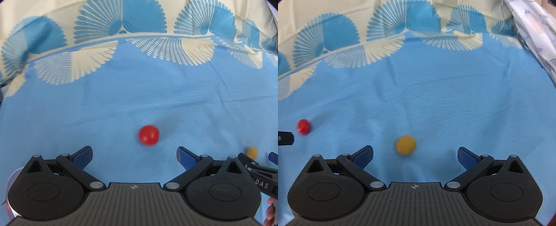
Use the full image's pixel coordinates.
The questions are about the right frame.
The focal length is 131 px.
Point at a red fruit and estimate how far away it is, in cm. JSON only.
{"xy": [304, 126], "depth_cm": 17.2}
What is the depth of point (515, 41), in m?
0.389
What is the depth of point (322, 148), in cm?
16.5
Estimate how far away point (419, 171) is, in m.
0.148
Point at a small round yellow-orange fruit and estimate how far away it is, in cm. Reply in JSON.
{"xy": [406, 145], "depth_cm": 15.9}
